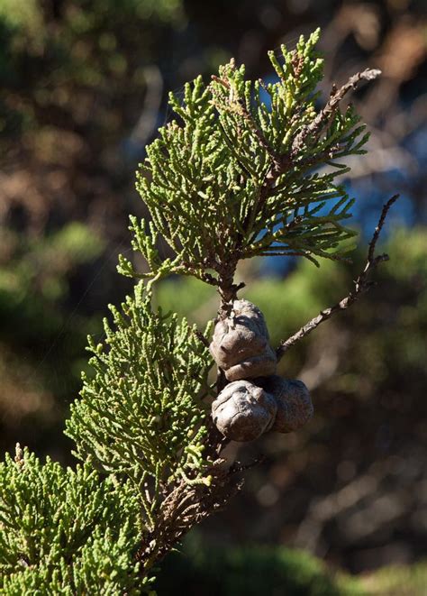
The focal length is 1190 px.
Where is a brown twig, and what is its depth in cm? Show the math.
Position in the image: (351, 296)
Opposite edges: (279, 359), (398, 195)
Apparent span = √((398 − 279)² + (359 − 195)²) = 203 px
Actual span ≈ 7.7 cm
Distance = focal length × actual span ÷ apparent span = 1190 × 7.7 ÷ 203 = 45.1 cm
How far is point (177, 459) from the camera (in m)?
0.449
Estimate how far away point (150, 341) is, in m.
0.446
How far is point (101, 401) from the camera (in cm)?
44.4
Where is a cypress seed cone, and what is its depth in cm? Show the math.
Position in the image: (243, 343)
Opposite edges: (237, 300), (248, 378)
Apparent span = √((248 − 237)² + (378 − 300)²) = 79 px
Actual span ≈ 2.9 cm
Distance = focal length × actual span ÷ apparent span = 1190 × 2.9 ÷ 79 = 43.7 cm
